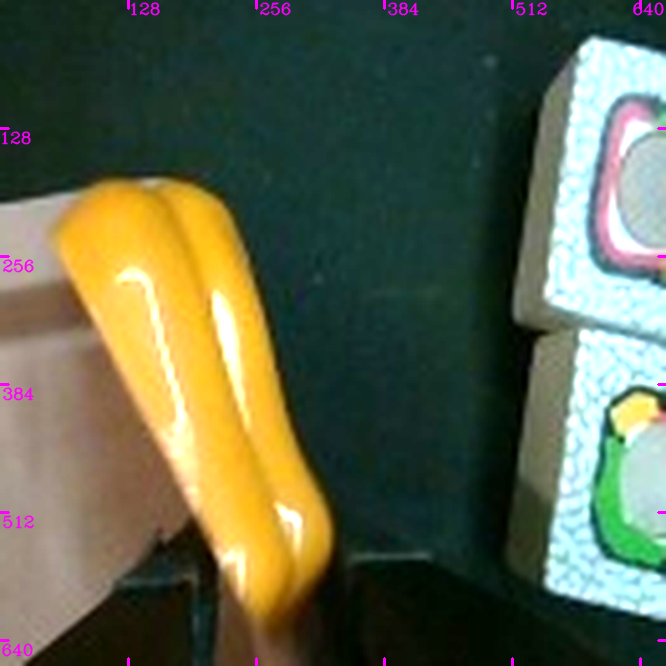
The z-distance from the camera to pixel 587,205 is 16 centimeters.
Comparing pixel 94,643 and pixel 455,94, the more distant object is pixel 455,94.
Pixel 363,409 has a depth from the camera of 17 centimeters.
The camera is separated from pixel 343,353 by 17 centimeters.
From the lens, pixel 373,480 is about 17 centimeters away.
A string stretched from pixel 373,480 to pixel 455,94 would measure 6 centimeters.
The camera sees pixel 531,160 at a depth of 18 centimeters.
